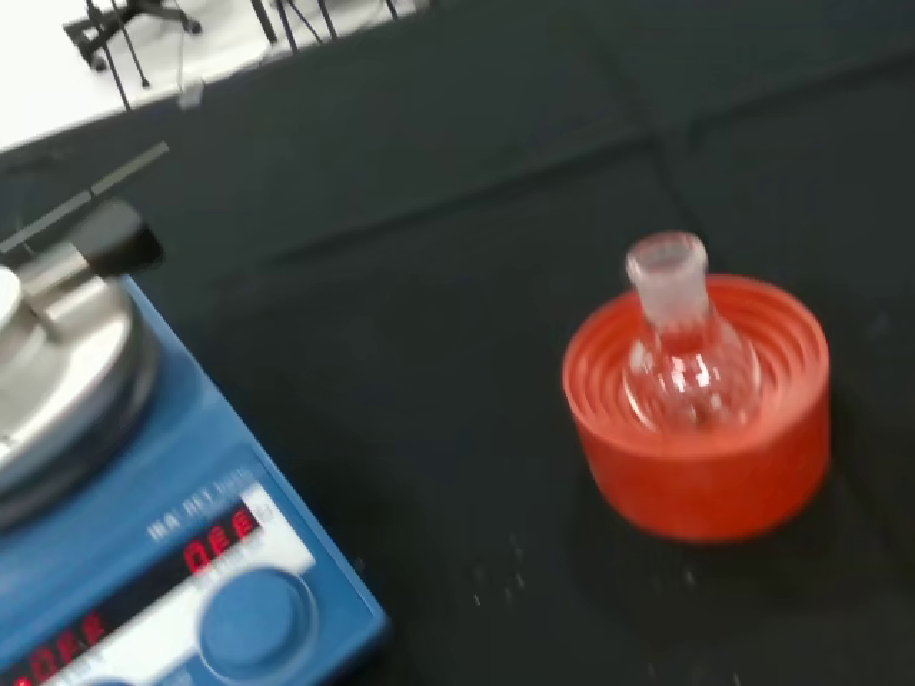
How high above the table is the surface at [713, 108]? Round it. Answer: 0 inches.
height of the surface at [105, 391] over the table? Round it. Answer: 3 inches.
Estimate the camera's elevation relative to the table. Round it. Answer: 11 inches.
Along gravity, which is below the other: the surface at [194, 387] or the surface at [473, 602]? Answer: The surface at [473, 602].
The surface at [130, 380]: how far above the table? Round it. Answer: 3 inches.
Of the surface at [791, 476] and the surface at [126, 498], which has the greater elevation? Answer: The surface at [126, 498].
